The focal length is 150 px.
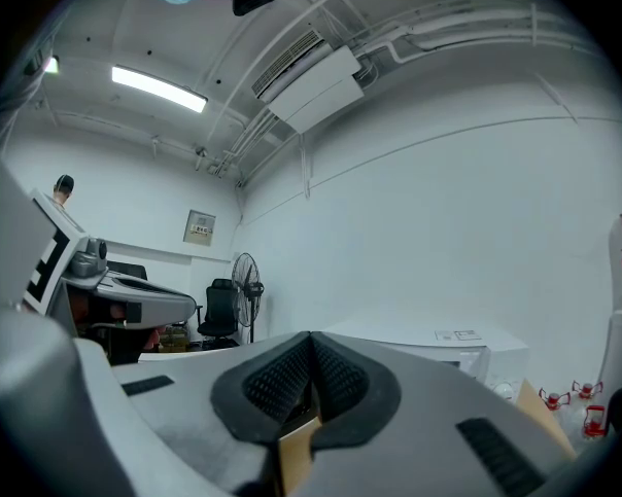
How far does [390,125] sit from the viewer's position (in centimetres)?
106.6

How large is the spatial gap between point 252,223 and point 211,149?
139.4 cm

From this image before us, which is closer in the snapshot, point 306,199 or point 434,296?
point 434,296

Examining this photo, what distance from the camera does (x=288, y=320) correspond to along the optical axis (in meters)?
1.41

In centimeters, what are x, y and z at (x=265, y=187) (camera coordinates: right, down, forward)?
(-69.5, -92.4, 223.7)

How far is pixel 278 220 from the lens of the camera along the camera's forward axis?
1.83 m

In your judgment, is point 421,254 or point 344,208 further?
point 344,208

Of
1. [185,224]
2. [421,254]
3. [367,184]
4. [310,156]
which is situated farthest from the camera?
[185,224]

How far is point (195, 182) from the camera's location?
7.025ft

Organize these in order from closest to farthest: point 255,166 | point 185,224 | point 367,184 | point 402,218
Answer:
point 402,218
point 367,184
point 185,224
point 255,166

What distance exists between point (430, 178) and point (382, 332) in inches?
40.35

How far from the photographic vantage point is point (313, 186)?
1.54 meters

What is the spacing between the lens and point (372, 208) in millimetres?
1071

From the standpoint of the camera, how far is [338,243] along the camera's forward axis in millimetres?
1211

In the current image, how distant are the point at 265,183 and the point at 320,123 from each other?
1.17 m

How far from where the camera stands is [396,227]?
3.041 feet

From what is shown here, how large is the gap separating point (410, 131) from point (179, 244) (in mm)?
3028

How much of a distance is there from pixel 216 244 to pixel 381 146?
256.2cm

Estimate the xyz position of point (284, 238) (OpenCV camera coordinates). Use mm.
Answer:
(-287, -112, 1681)

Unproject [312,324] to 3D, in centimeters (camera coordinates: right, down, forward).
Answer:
(1.2, 63.6, 121.6)

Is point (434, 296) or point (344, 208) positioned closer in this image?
point (434, 296)

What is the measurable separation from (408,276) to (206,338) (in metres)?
2.86

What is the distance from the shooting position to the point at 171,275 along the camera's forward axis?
183.9 centimetres
